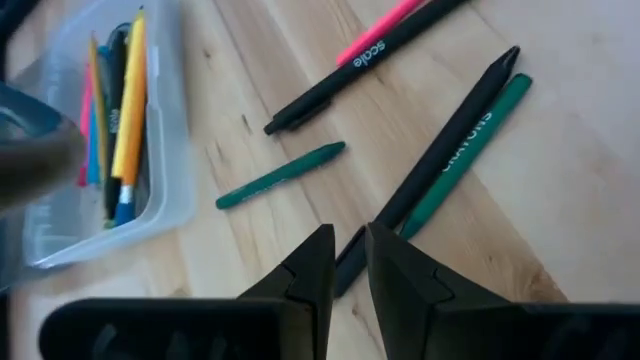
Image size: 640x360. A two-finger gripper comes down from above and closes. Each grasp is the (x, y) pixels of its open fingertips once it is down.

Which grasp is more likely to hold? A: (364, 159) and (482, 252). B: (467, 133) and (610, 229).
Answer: A

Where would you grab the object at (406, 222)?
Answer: [[427, 85], [542, 157]]

